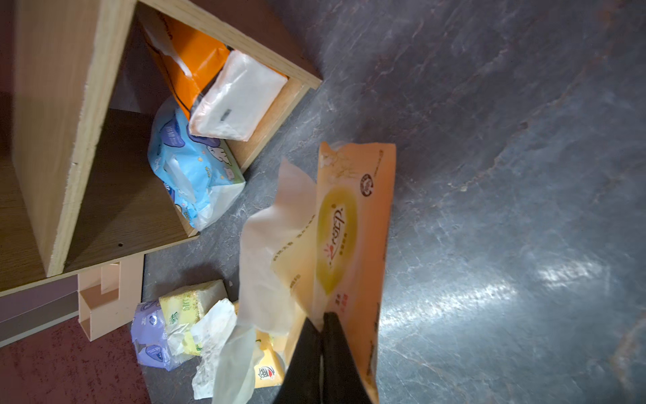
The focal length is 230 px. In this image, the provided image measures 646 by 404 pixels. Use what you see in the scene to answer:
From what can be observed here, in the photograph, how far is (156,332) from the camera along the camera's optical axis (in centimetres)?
39.0

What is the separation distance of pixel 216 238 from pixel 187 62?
0.829 feet

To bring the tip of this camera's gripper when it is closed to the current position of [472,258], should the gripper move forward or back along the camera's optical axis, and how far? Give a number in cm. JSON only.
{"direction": "forward", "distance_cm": 9.2}

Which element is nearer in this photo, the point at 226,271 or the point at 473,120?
the point at 473,120

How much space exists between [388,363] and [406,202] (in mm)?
158

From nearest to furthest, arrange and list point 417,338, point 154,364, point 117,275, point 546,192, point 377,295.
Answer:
point 377,295 < point 546,192 < point 417,338 < point 154,364 < point 117,275

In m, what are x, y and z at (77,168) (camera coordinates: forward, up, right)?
(0.157, 0.019, -0.169)

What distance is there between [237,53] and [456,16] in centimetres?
17.5

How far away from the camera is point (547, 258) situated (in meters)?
0.164

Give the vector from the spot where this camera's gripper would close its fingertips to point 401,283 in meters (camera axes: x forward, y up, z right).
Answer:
(0.124, -0.027, 0.080)

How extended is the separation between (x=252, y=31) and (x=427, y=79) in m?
0.144

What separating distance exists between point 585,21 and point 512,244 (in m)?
0.142

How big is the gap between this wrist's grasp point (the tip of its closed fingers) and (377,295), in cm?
2.7

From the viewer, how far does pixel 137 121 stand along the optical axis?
422 mm

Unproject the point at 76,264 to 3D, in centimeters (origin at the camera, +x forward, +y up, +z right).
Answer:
(26.7, -7.3, -28.6)

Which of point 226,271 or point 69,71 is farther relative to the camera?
point 226,271

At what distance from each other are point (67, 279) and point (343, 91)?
68.1 cm

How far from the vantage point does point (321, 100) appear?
24.3cm

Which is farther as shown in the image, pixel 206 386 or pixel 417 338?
pixel 206 386

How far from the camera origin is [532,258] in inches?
6.61

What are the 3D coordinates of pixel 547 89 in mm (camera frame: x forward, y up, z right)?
(154, 69, 156)

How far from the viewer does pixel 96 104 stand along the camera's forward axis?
5.20 inches

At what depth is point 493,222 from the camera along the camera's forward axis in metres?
0.178

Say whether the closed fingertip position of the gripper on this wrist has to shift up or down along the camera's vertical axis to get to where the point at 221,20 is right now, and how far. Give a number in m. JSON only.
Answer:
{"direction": "up", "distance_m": 0.152}

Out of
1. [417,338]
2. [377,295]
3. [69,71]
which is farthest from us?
[417,338]

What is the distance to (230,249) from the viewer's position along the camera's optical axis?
35.3 centimetres

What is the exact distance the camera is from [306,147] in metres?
0.260
